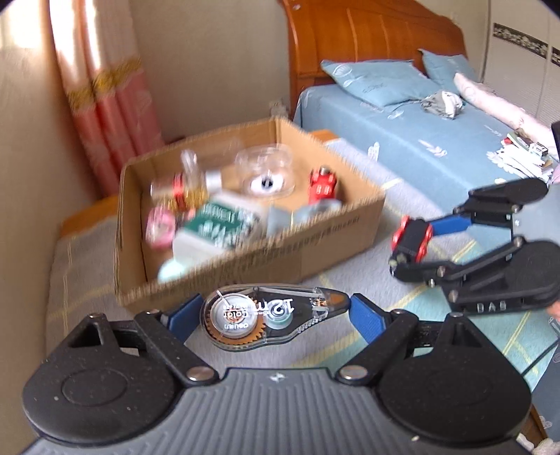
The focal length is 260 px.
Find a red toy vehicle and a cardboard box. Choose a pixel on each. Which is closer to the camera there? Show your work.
Red toy vehicle: pixel (321, 179), depth ≈ 26.9 cm
Cardboard box: pixel (304, 250), depth ≈ 22.5 cm
Comparison: 22.5 < 26.9
Closer: cardboard box
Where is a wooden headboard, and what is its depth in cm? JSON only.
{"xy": [337, 30], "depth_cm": 101.6}
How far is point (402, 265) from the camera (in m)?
0.193
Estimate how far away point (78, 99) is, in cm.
39.1
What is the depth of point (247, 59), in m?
1.108
